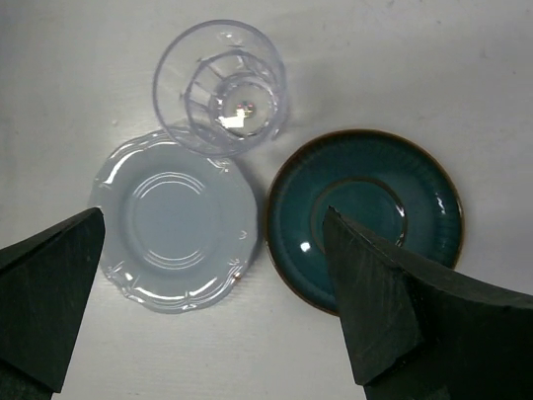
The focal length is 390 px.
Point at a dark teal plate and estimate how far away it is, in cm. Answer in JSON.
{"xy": [378, 178], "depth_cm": 28.7}
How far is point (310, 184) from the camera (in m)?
0.299
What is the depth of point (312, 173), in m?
0.298
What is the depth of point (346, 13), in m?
0.298
